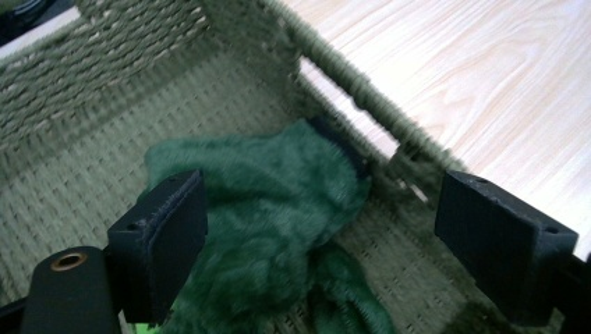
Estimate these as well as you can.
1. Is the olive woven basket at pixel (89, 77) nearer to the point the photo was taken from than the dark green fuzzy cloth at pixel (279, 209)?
No.
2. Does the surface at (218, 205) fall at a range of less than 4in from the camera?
No.
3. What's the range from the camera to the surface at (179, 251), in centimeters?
8cm.
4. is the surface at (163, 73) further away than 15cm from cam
Yes.
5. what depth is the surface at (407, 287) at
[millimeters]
216mm.
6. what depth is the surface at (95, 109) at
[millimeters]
279mm.
